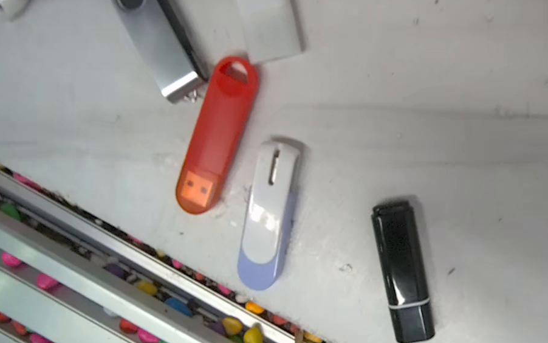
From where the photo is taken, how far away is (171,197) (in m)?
0.197

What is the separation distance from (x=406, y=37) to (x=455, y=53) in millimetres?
20

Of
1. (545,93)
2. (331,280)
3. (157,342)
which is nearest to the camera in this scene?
(545,93)

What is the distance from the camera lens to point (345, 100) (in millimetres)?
166

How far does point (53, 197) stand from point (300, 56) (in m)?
0.151

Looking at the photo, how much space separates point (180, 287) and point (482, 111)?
169mm

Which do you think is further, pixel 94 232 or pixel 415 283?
pixel 94 232

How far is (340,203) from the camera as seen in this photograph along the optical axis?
17.2 centimetres

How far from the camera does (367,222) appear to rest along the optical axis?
169 mm

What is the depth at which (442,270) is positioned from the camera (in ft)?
0.526

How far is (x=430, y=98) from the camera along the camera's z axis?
155mm

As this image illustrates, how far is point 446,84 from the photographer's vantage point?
152mm

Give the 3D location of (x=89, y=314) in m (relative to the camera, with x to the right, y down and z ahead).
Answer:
(-0.086, 0.066, 0.225)

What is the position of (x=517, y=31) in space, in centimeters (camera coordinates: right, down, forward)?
(9.1, -5.0, 14.1)

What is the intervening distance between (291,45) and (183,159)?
0.217 feet

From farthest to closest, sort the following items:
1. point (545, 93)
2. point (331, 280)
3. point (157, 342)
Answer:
point (157, 342), point (331, 280), point (545, 93)

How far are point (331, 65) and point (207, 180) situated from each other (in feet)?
0.221

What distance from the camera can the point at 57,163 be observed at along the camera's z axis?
213mm

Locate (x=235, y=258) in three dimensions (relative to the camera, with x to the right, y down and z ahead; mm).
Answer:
(-15, 37, 191)

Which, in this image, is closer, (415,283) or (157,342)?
(415,283)

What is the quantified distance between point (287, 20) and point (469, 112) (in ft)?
0.258

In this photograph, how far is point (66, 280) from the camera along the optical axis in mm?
224

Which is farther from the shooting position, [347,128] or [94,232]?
[94,232]
